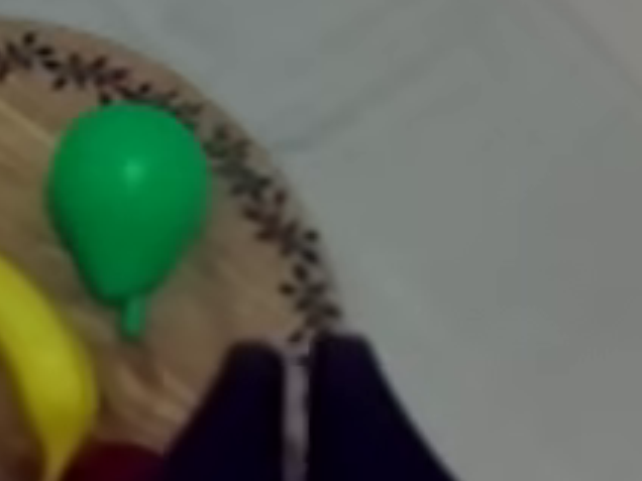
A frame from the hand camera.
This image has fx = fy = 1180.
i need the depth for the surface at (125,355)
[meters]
0.481 m
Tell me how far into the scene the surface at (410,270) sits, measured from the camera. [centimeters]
53.4 cm
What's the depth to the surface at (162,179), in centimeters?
45.6 cm
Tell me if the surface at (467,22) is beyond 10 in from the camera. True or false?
True
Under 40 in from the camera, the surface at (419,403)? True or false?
True
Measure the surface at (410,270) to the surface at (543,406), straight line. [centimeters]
8.7 cm
